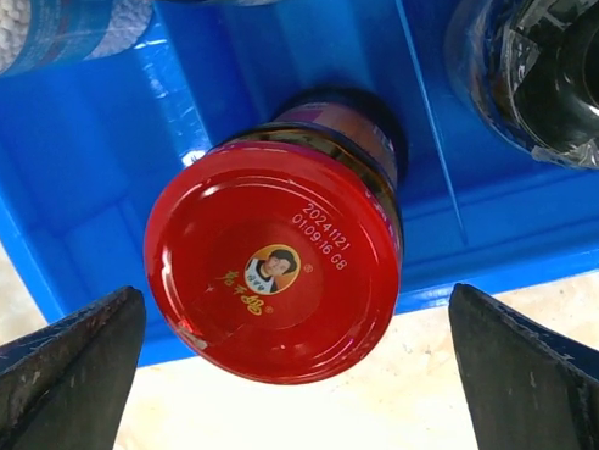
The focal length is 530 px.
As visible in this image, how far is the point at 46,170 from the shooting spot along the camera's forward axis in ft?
0.76

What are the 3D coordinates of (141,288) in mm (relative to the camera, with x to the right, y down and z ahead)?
(-82, 33, 275)

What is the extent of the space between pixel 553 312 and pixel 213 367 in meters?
0.20

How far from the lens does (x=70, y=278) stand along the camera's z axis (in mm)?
229

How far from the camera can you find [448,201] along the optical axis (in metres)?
0.25

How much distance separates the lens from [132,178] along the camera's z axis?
0.924 feet

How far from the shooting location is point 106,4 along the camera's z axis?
0.669ft

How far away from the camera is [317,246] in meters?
0.12

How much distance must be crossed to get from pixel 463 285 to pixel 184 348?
0.12 m

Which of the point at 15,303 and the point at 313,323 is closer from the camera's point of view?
the point at 313,323

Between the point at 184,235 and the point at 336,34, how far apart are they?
0.15m

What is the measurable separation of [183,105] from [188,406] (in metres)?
0.20

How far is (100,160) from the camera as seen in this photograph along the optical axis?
27.0 cm

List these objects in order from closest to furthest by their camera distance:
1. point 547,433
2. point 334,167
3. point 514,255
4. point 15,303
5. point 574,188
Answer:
1. point 547,433
2. point 334,167
3. point 514,255
4. point 574,188
5. point 15,303

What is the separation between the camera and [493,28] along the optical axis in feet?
0.43

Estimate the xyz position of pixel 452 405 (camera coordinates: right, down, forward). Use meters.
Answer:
(0.090, 0.106, 0.308)

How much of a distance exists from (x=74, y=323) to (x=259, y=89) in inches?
6.62

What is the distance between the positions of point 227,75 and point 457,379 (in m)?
0.21

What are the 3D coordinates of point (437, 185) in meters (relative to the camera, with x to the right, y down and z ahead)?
(0.067, -0.019, 0.253)

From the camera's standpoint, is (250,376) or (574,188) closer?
(250,376)

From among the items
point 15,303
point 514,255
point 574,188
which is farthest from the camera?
point 15,303

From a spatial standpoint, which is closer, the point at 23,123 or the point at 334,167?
the point at 334,167

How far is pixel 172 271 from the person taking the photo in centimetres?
13.4
